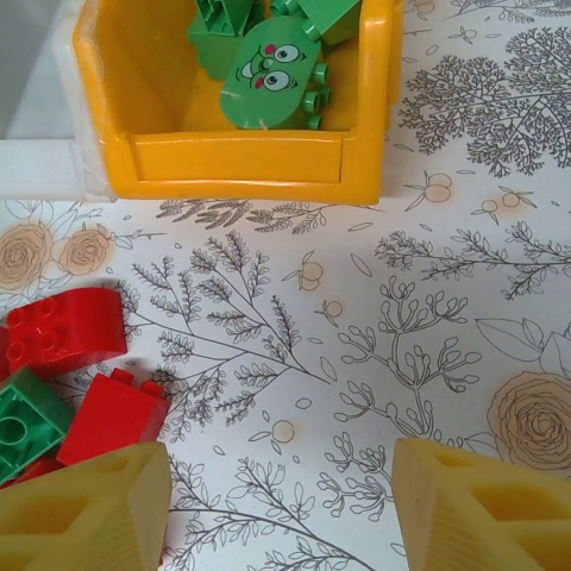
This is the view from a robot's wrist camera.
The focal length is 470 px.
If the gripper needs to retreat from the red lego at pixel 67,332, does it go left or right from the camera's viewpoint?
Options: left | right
right
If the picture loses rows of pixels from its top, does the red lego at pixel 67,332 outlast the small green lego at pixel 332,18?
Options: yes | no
yes
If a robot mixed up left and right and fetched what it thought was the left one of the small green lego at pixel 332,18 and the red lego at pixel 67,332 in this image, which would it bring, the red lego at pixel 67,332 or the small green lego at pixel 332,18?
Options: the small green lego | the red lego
the small green lego
